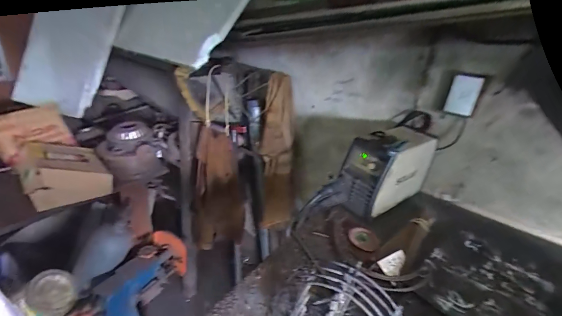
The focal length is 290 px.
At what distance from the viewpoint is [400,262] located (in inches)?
27.50

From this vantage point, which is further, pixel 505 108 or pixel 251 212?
pixel 251 212

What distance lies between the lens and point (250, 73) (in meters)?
1.20

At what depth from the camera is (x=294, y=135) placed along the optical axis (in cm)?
119.6

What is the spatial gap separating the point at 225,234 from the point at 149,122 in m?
0.73

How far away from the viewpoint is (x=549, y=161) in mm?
882

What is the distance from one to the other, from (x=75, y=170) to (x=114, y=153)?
0.16 meters

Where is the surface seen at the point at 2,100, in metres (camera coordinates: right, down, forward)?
(-1.717, -0.353, 1.763)

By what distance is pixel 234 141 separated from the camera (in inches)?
53.60

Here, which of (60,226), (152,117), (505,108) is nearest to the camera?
(505,108)

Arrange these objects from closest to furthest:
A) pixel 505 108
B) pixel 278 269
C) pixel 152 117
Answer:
pixel 278 269 < pixel 505 108 < pixel 152 117

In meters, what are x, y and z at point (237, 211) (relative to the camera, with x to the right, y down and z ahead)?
(-0.183, 0.224, 1.204)

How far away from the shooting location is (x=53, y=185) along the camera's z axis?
2.765ft

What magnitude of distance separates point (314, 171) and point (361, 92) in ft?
1.35

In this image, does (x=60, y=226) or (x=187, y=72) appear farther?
(x=60, y=226)

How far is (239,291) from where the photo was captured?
1.891 ft

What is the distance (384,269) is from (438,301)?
119mm

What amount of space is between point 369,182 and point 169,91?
37.93 inches

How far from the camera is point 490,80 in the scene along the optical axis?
2.834 feet

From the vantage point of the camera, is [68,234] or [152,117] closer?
[68,234]

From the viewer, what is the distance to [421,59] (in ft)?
3.12

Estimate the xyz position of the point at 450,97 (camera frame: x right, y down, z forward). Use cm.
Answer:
(55.0, -19.5, 92.8)

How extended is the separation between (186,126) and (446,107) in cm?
94.7
